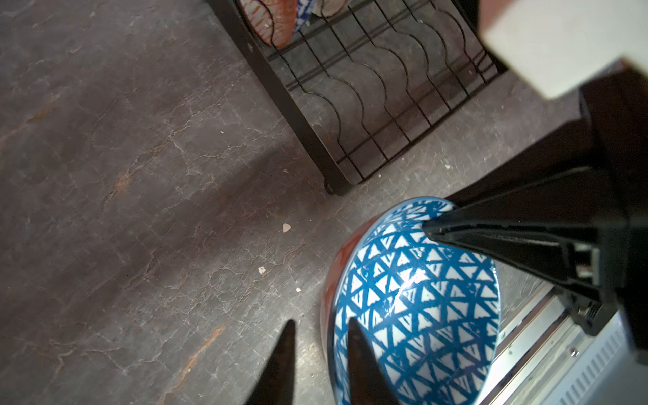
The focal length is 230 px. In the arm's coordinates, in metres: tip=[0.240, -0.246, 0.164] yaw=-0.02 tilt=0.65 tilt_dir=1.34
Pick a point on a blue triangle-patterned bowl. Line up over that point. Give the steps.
Blue triangle-patterned bowl: pixel (417, 289)
Where the gripper would land: (319, 333)
Gap right in the picture ~ 0.082 m
Gap up in the picture ~ 0.004 m
Picture right, in the arm's axes = (cos(yaw), sin(yaw)) = (cos(-0.02), sin(-0.02)) = (1.000, -0.020)
Picture up, in the arm's axes = (-sin(yaw), cos(yaw)) = (0.020, 1.000)
Move = gap right * picture right + gap up * picture up = 0.082 * (1.000, -0.020) + 0.004 * (0.020, 1.000) = (0.082, 0.002) m
Goal = tip + move = (0.240, -0.246) + (0.082, 0.002) = (0.322, -0.244) m
Distance to move = sqrt(0.082**2 + 0.002**2) = 0.082 m
Lined up before moving (within 0.02 m)? 0.082 >= 0.02, so no
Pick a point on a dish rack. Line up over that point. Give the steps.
Dish rack: pixel (374, 72)
Where the gripper would land: (319, 333)
Gap right in the picture ~ 0.097 m
Gap up in the picture ~ 0.236 m
Picture right, in the arm's axes = (cos(yaw), sin(yaw)) = (cos(-0.02), sin(-0.02)) = (1.000, -0.020)
Picture up, in the arm's axes = (-sin(yaw), cos(yaw)) = (0.020, 1.000)
Move = gap right * picture right + gap up * picture up = 0.097 * (1.000, -0.020) + 0.236 * (0.020, 1.000) = (0.102, 0.234) m
Goal = tip + move = (0.240, -0.246) + (0.102, 0.234) = (0.342, -0.012) m
Distance to move = sqrt(0.102**2 + 0.234**2) = 0.255 m
Lined up before moving (within 0.02 m)? 0.255 >= 0.02, so no
